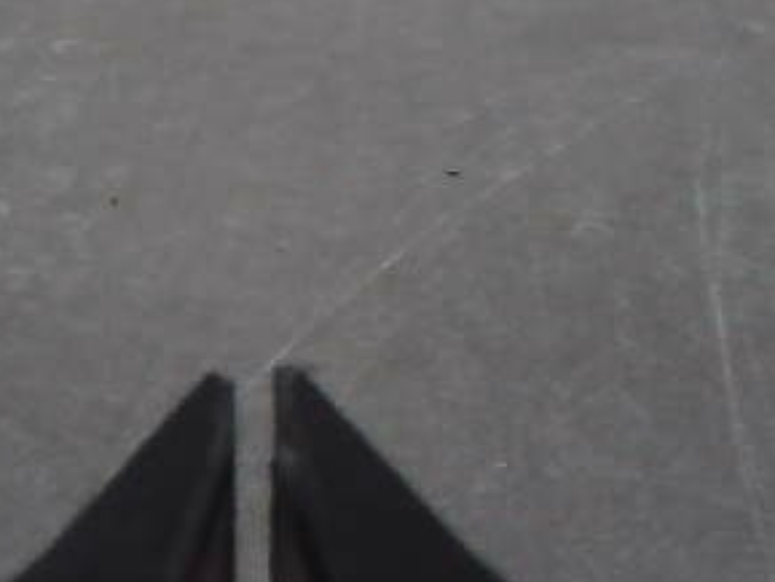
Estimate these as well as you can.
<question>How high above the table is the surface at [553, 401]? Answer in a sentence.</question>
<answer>Its height is 0.0 centimeters.</answer>
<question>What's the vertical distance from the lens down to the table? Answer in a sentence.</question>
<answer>It's 22.9 centimeters up.</answer>
